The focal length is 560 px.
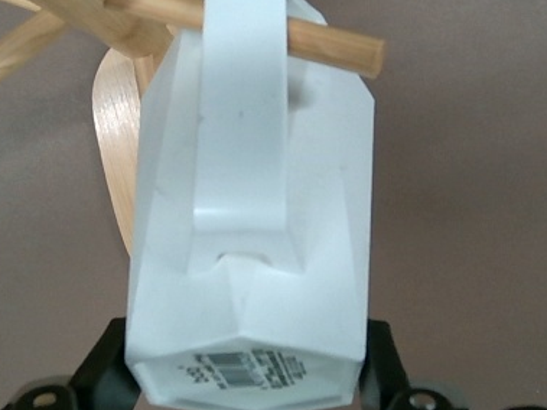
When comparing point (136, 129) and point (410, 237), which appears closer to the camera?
point (136, 129)

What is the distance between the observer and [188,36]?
0.150 meters

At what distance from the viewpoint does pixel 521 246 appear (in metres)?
0.450

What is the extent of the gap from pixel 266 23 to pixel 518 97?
36.5 cm

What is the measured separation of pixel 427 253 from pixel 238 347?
343mm

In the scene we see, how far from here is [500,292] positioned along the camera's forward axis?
45.4 centimetres

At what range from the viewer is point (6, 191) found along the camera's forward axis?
0.406 metres

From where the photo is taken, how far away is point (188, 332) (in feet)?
0.420

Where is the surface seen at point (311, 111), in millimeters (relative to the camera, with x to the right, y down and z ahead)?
(9, -24, 140)

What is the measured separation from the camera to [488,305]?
45.5 cm

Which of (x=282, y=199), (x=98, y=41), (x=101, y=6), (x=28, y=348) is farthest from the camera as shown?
(x=28, y=348)

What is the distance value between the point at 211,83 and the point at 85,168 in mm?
309

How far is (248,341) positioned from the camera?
12.4 cm

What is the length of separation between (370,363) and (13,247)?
0.347 metres

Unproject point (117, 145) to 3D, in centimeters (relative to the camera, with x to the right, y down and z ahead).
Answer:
(-11.1, -4.3, 39.9)

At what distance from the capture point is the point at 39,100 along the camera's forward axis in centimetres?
39.9

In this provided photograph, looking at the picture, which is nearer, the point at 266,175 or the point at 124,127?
the point at 266,175

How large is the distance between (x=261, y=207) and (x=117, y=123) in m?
0.303

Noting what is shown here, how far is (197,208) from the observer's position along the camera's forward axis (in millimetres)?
120

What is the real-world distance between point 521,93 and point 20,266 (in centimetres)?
40.4

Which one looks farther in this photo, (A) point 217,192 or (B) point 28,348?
(B) point 28,348

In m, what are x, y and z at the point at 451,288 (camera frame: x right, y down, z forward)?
(0.141, 0.065, 0.449)

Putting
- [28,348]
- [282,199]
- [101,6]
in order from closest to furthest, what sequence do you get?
[282,199]
[101,6]
[28,348]
